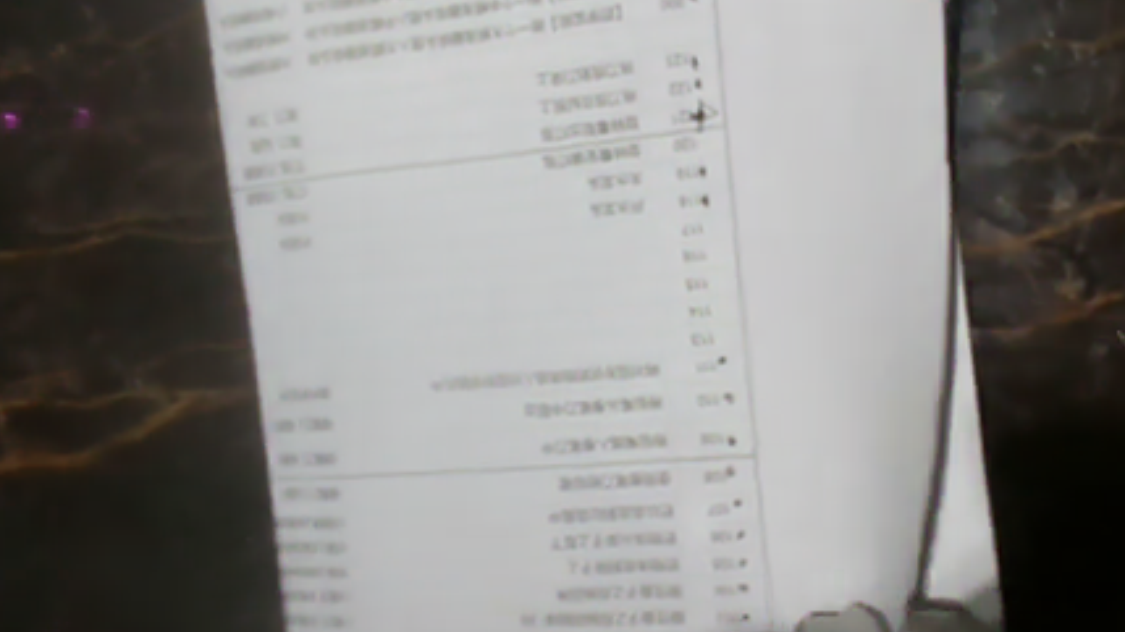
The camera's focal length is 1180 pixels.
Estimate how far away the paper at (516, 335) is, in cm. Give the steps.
True span ~ 14.2 cm
Endpoints: (258, 369), (947, 279)
Span in the image = sqrt((947 - 258)**2 + (369 - 279)**2) = 695 px
Distance from the camera = focal length * true span / span in the image = 1180 * 14.2 / 695 = 24.1 cm
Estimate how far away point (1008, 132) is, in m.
0.218
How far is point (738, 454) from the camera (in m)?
0.227
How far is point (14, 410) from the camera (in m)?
0.266
